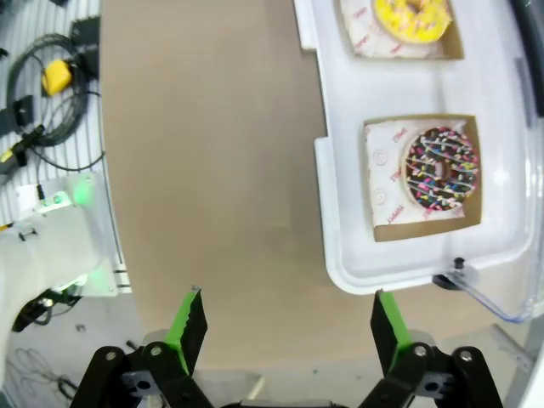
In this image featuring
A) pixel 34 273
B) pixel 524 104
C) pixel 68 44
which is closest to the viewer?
pixel 524 104

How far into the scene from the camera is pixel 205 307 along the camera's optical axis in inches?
14.89

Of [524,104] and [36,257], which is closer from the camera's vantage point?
[524,104]

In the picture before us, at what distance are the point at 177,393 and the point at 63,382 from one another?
2.31 meters

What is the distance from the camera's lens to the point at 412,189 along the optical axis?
1.026ft

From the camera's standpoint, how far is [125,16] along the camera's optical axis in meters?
0.31

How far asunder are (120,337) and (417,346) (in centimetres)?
169.7

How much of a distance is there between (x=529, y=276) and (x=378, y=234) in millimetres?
294

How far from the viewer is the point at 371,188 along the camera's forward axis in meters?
0.33

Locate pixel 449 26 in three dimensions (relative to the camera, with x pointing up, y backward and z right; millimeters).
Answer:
(217, -276, 209)

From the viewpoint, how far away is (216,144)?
0.34m

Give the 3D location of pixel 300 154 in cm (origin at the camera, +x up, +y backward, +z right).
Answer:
(6.2, -34.0, 3.1)

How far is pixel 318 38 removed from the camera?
30.0 centimetres

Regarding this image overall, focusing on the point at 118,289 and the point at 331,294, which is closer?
the point at 331,294

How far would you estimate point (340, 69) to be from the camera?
12.06 inches

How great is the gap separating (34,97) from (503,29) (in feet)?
2.71

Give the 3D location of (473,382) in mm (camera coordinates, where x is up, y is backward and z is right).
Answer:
(-56, -74, 65)

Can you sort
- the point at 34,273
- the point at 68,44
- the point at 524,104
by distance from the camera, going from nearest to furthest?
the point at 524,104
the point at 34,273
the point at 68,44

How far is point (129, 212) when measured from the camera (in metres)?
0.36

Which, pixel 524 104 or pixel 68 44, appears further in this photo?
pixel 68 44

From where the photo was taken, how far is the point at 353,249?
1.123 ft

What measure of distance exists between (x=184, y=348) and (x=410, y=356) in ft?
0.28

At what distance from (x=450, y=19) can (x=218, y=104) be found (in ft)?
0.97
